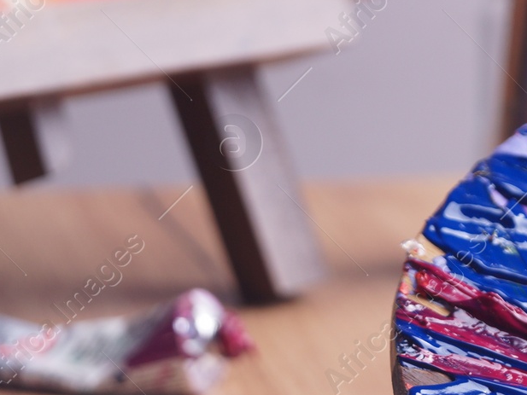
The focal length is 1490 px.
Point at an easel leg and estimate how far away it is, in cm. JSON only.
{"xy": [248, 182], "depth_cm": 40.9}
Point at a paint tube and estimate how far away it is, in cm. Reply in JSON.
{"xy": [22, 344], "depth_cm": 36.7}
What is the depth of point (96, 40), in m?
0.369
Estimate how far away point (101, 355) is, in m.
0.366
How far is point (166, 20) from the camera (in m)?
0.380
